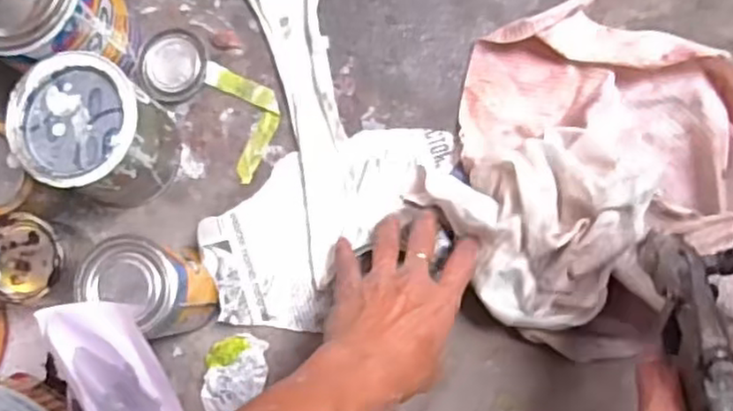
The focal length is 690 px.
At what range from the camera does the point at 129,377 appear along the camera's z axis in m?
0.458

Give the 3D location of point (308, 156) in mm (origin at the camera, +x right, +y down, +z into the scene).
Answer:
(-50, -41, 584)

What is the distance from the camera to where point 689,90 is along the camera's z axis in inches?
22.43

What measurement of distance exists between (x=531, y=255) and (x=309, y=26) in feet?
0.869

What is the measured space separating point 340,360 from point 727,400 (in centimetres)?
20.5

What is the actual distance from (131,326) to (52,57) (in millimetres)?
215

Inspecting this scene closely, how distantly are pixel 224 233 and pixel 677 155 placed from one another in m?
0.363

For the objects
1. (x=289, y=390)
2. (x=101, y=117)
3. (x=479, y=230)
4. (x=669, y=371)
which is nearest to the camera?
(x=289, y=390)

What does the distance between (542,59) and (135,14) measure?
1.157 ft

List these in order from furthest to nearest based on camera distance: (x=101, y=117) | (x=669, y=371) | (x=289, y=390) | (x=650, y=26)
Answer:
(x=650, y=26)
(x=101, y=117)
(x=669, y=371)
(x=289, y=390)

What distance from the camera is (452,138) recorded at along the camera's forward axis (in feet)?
1.934

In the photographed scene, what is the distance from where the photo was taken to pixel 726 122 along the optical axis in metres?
0.563

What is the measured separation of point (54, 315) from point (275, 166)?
0.728ft

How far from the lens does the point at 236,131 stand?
0.599 metres

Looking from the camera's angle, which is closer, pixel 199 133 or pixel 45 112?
pixel 45 112

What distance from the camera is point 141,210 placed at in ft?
1.944

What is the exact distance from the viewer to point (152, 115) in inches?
20.99

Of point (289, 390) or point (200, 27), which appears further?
point (200, 27)

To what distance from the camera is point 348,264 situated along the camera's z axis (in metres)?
0.525

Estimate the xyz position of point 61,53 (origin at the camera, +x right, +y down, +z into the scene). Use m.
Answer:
(-0.227, -0.113, 0.496)

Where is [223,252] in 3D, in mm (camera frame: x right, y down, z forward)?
(-121, 40, 569)

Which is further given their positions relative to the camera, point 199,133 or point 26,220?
point 199,133

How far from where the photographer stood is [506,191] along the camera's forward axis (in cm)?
53.8
